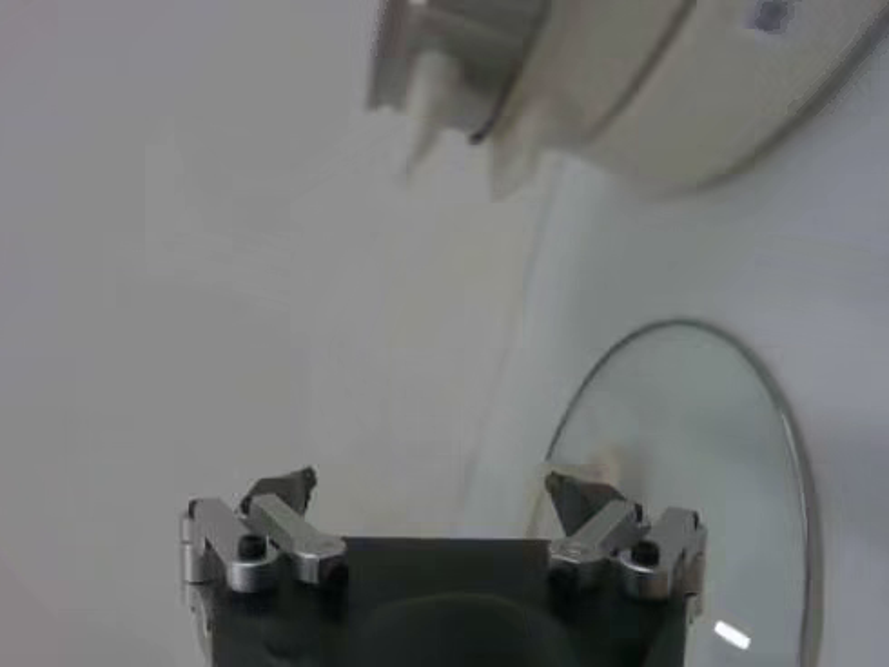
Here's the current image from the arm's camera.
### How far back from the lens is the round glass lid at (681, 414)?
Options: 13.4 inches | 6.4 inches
13.4 inches

